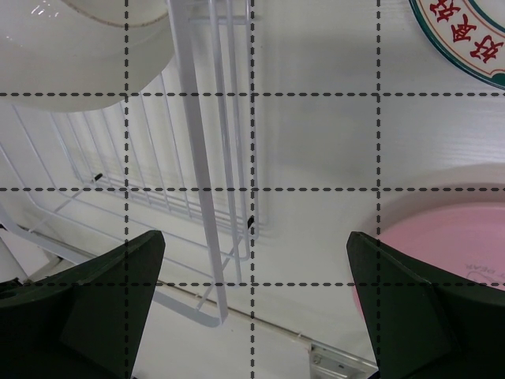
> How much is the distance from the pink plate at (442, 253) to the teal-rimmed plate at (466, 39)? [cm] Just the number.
15.5
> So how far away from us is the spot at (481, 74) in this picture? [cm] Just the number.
16.6
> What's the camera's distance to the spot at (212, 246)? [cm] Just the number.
19.6
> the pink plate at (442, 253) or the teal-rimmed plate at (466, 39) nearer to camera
teal-rimmed plate
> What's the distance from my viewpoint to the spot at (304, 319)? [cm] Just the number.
38.0
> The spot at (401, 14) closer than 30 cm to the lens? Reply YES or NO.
YES
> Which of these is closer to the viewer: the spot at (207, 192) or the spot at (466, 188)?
spot at (207, 192)
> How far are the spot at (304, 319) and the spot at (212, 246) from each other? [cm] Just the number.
23.7
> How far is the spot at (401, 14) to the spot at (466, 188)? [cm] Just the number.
12.2
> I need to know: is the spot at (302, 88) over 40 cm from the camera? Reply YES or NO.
NO
